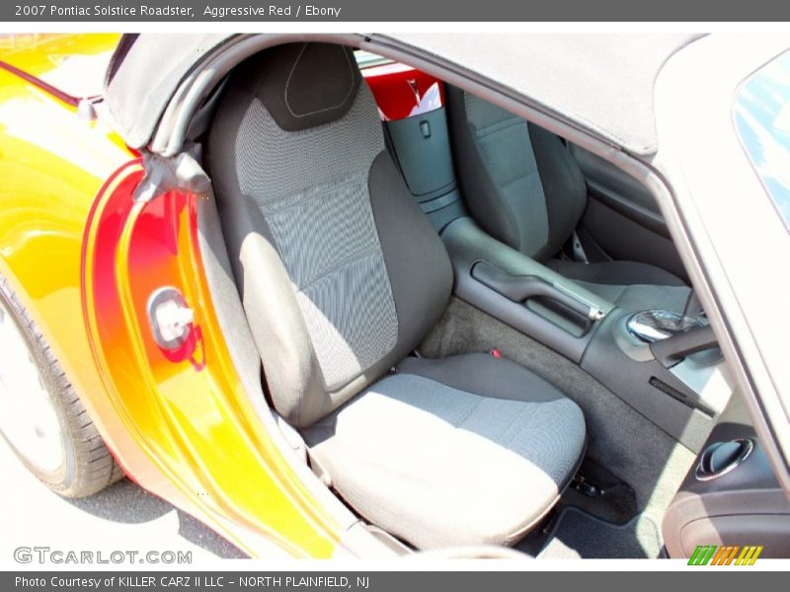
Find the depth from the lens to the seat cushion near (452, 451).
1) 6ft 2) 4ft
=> 1
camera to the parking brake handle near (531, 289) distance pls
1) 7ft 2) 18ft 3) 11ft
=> 1
